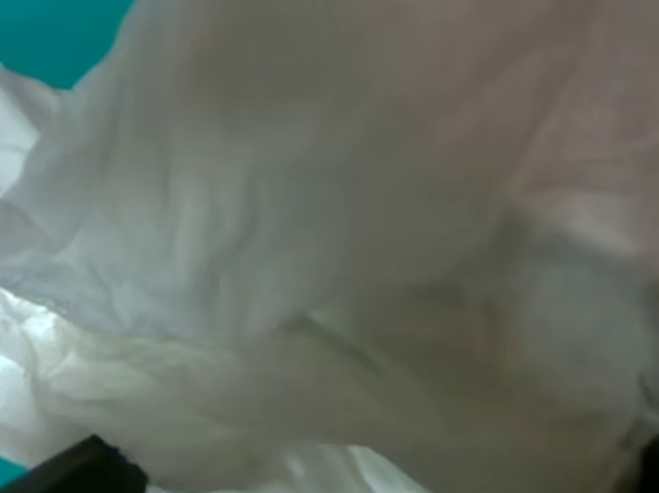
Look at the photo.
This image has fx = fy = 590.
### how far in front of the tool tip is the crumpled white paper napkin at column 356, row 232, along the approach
0.009 m.

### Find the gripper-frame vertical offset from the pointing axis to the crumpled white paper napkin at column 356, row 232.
Up by 0.036 m.

